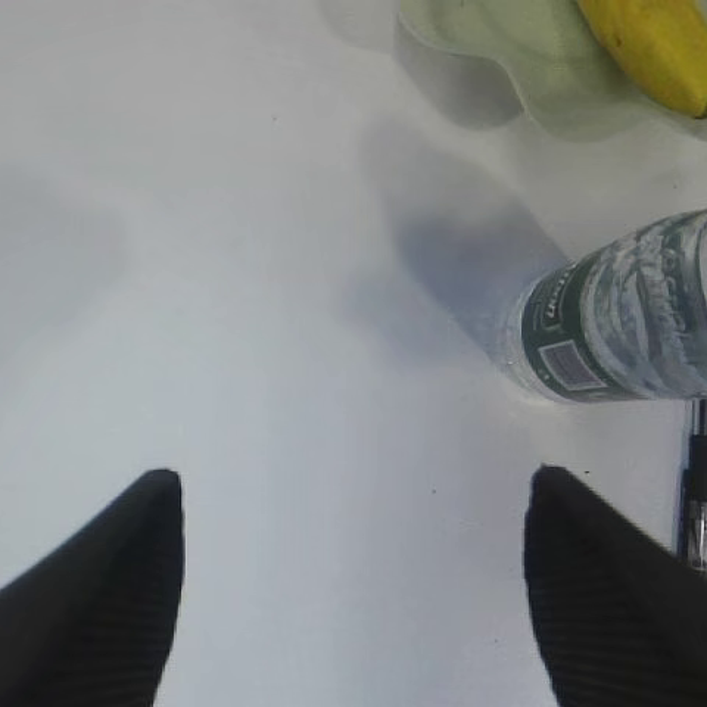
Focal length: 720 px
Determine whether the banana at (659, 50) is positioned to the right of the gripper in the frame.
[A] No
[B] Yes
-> B
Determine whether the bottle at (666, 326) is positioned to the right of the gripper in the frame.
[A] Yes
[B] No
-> A
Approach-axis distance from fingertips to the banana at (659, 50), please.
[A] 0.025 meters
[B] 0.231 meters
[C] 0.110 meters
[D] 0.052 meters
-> B
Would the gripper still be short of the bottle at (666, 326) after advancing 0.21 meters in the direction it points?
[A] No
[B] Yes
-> A
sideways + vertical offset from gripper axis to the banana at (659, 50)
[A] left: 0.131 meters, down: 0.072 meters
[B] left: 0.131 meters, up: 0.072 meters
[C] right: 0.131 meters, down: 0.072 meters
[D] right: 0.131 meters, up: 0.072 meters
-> D
